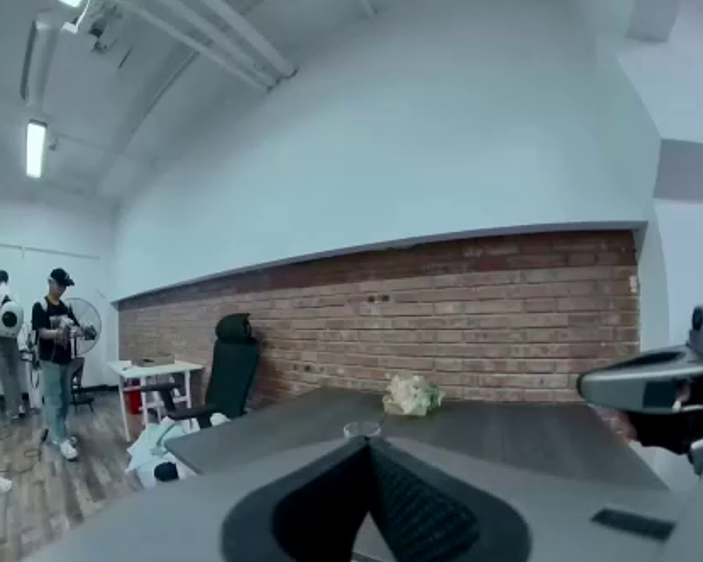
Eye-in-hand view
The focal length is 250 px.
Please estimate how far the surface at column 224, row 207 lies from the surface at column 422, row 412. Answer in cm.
Close to 173.6 cm.
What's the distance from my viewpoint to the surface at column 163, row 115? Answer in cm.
Looks like 215.0 cm.
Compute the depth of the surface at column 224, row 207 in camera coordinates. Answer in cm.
Approximately 168.4 cm.
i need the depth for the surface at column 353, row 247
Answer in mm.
The depth is 1146 mm.
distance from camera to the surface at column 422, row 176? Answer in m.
1.001 m or so.
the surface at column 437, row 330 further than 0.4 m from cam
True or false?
True.
